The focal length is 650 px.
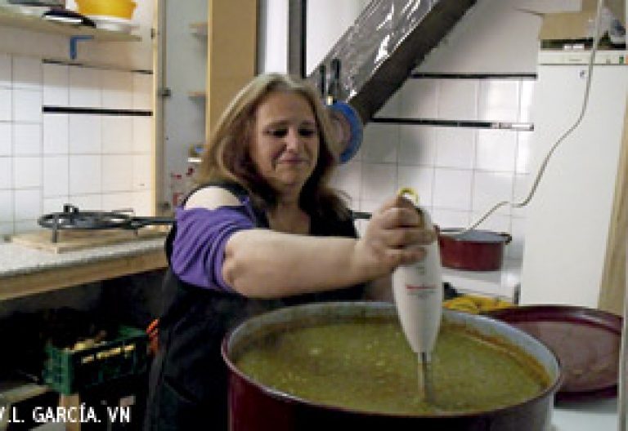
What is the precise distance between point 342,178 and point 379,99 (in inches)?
18.4

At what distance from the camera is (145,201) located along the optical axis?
346 centimetres

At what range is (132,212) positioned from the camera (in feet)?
10.4

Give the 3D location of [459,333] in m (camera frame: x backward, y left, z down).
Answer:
(-0.90, -0.20, 0.16)

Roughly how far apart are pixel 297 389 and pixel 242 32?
275cm

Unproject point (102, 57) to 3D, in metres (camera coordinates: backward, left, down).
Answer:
(-3.12, 1.02, -0.76)

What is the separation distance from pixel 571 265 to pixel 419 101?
1.18 meters

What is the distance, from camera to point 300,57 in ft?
10.5

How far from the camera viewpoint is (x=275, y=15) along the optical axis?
3359mm

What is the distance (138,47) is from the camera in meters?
3.28

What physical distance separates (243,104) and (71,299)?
1962mm

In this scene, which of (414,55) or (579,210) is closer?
(579,210)

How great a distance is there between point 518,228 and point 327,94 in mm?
1038

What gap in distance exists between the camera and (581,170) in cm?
220

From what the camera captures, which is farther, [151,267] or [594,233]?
[151,267]

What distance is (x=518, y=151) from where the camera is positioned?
2.86m

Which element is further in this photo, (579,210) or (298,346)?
(579,210)

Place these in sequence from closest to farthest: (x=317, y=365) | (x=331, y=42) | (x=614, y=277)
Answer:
1. (x=317, y=365)
2. (x=614, y=277)
3. (x=331, y=42)

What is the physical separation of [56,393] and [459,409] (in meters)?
2.26

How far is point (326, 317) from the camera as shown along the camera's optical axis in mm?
893

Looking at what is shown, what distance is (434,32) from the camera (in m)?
2.86

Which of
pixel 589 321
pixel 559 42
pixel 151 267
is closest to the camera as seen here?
pixel 589 321

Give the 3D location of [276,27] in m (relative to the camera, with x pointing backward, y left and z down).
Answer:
(-3.36, 0.19, -0.98)
